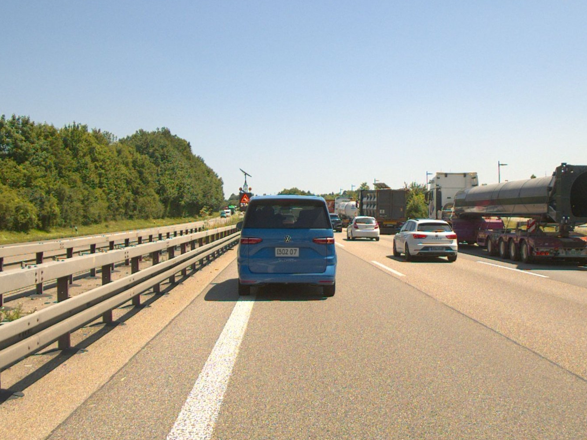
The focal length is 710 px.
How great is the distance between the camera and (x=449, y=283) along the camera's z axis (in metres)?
16.3

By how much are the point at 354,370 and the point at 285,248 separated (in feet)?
19.5

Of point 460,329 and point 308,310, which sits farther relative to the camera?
point 308,310

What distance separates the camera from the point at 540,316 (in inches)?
437

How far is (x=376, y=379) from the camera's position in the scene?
664cm

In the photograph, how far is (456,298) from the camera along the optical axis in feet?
44.0

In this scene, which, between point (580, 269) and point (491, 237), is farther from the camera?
point (491, 237)

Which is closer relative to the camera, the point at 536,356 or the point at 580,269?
the point at 536,356

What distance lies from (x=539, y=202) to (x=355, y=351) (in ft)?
59.8

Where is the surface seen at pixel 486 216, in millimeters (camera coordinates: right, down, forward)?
(9922, -169, 36512)

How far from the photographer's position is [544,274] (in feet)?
61.9

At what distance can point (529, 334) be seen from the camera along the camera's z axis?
932 cm

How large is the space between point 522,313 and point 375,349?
13.4 feet

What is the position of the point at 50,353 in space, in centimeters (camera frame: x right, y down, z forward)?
(-267, 140, 785)

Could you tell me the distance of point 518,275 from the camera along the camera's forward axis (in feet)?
60.9

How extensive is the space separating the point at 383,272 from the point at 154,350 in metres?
11.7

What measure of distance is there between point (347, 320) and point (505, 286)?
21.1ft

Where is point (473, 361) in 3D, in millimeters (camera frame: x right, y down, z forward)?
(1891, 1415, 7485)

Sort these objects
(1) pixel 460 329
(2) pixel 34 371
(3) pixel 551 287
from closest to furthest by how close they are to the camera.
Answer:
(2) pixel 34 371
(1) pixel 460 329
(3) pixel 551 287

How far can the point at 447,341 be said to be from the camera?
8.63m

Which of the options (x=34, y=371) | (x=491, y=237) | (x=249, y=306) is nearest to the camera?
(x=34, y=371)

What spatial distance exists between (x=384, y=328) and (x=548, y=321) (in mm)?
2595

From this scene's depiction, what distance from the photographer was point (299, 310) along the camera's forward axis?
11.5 metres
